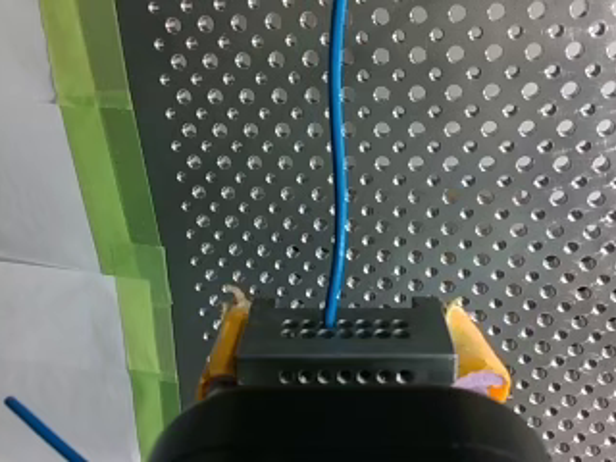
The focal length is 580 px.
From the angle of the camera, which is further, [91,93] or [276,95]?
[91,93]

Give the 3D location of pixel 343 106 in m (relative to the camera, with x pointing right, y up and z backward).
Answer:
(0.021, 0.071, -0.335)

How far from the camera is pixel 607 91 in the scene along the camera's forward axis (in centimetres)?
30.2

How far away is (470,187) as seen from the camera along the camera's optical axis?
336 mm

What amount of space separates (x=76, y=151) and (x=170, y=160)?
0.07 m

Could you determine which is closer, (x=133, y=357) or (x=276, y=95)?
(x=276, y=95)

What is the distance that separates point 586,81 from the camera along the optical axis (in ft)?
0.98

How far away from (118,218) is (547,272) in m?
0.28

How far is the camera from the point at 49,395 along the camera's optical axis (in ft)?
1.63

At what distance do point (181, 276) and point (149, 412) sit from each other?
5.26 inches

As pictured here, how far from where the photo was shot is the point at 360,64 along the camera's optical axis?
324 mm

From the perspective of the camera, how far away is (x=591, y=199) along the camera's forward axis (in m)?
0.32

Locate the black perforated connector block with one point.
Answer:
[345, 337]

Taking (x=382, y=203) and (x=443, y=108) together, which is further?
(x=382, y=203)

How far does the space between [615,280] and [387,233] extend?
0.448ft

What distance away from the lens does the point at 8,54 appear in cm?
37.4

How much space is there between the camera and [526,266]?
1.134 feet

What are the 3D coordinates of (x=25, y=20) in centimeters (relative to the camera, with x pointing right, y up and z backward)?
(-17.0, 12.7, -36.3)
